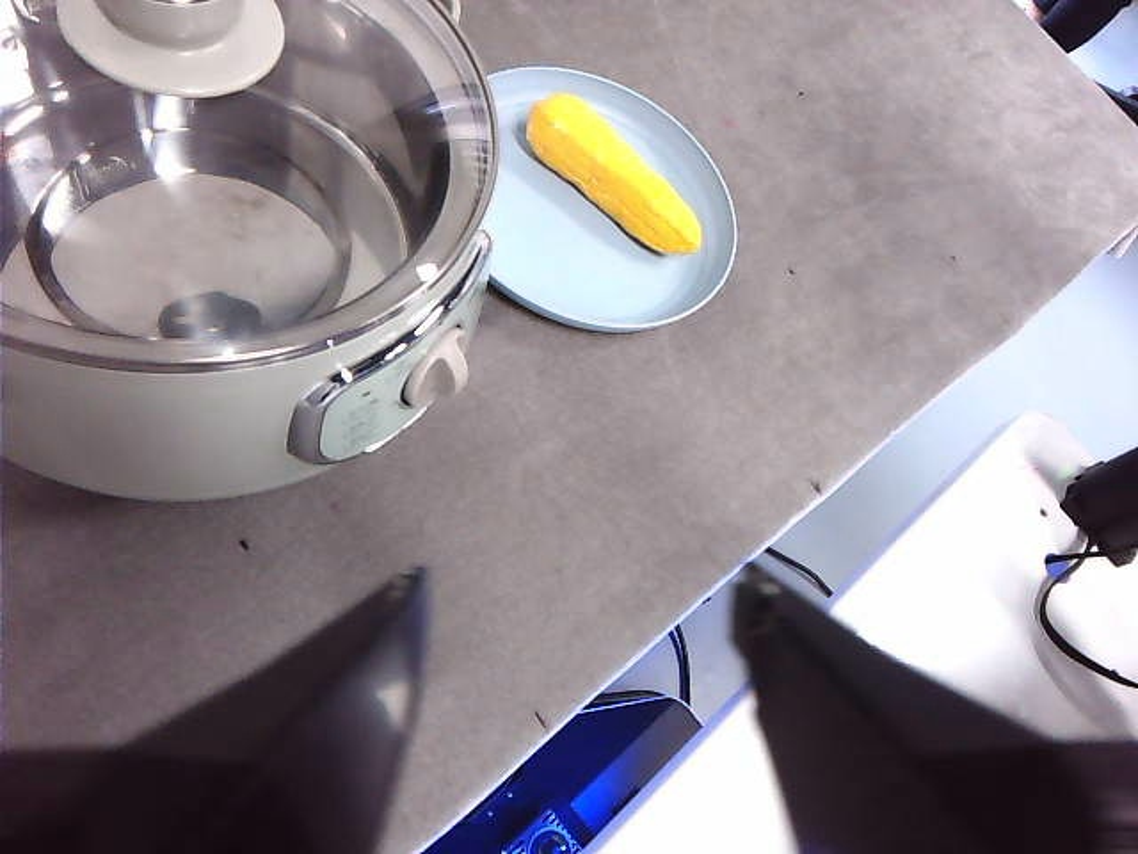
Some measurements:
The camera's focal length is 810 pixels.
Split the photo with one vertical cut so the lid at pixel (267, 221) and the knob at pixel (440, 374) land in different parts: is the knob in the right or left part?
right
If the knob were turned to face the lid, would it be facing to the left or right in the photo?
left
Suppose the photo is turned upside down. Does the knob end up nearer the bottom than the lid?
no
